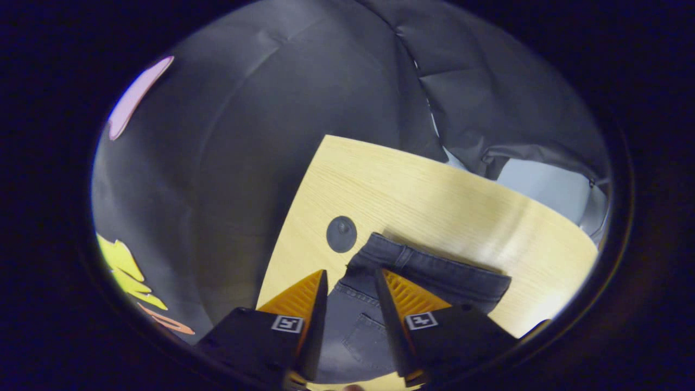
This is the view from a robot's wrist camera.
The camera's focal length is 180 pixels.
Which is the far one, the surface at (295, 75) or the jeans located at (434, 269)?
The surface at (295, 75).

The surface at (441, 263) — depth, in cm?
~14.4 centimetres.

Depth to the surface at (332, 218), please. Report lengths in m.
~0.276 metres.

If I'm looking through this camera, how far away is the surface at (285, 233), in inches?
~13.8 inches.

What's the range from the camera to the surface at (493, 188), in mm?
~141 millimetres.

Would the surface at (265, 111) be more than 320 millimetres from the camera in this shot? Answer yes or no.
No.

